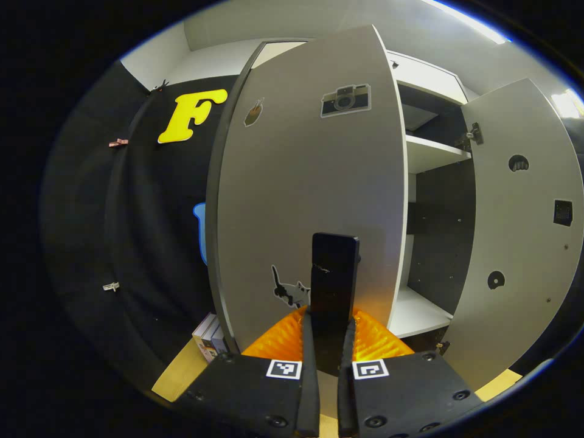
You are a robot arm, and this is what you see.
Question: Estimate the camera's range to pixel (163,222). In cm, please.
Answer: 54.2 centimeters

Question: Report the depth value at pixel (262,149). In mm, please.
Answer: 149 millimeters

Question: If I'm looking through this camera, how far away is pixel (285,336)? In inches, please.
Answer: 3.6 inches

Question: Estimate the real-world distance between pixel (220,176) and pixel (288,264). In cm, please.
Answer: 10.4 centimeters

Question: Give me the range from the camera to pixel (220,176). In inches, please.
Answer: 6.4 inches

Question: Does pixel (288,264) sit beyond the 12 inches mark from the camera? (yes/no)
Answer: No

